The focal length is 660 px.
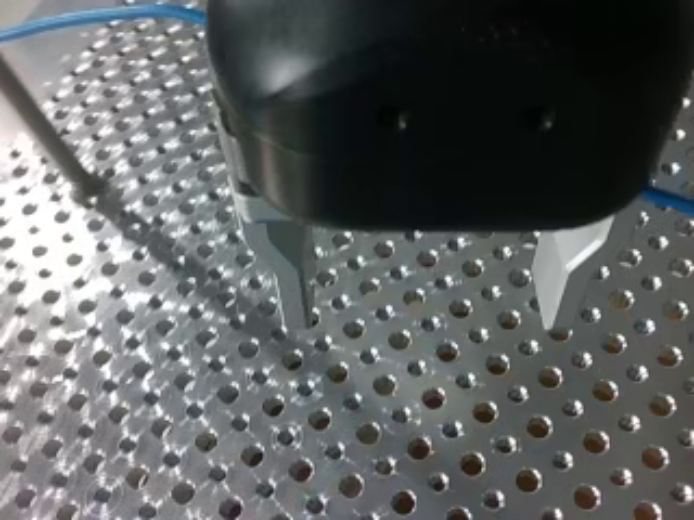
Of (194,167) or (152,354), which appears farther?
(194,167)

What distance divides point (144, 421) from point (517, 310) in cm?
15.6

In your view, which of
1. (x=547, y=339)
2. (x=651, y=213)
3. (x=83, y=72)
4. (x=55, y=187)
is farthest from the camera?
(x=83, y=72)

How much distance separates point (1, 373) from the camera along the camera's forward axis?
29.1 cm

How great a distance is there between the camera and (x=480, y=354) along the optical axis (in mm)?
256

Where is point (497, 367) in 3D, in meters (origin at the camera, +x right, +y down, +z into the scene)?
(0.060, 0.043, 0.259)

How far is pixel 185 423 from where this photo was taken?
0.865ft

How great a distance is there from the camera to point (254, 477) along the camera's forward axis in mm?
247

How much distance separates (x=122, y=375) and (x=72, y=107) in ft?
0.563

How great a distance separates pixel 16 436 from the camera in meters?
0.274

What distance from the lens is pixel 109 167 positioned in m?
0.345

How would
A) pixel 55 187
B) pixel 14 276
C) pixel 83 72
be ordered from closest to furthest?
pixel 14 276
pixel 55 187
pixel 83 72

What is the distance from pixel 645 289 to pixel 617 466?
73mm

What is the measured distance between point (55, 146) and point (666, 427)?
0.284 m

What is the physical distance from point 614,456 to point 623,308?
61mm

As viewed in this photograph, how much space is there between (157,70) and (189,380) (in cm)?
19.1

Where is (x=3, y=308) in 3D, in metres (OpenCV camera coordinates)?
(-0.156, 0.022, 0.309)

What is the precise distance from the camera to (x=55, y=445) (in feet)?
0.883

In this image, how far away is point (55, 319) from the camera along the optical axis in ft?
0.988

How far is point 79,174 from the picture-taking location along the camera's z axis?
32.9cm

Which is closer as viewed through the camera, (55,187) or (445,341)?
(445,341)

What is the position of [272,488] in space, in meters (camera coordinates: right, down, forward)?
(-0.028, 0.086, 0.247)
